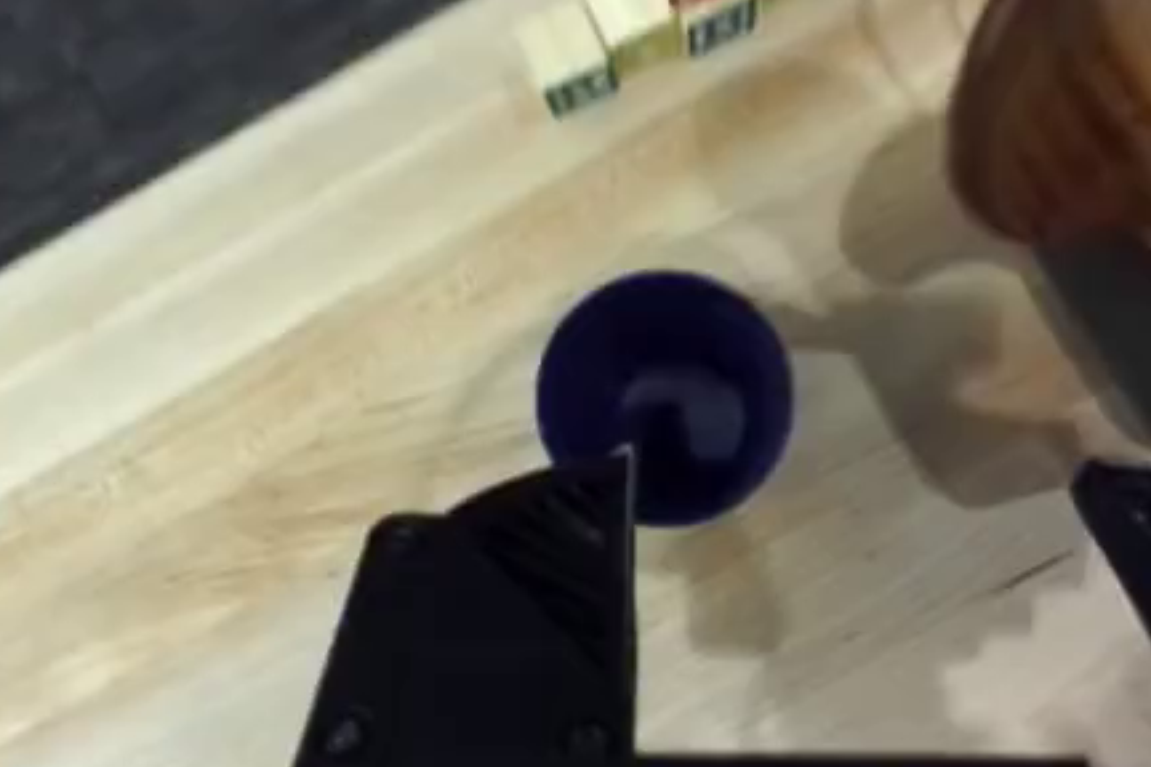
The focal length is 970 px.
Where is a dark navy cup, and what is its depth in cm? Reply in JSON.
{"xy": [664, 403], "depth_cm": 35.4}
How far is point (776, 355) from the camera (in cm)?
28.7
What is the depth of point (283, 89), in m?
1.34
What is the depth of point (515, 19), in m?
0.40
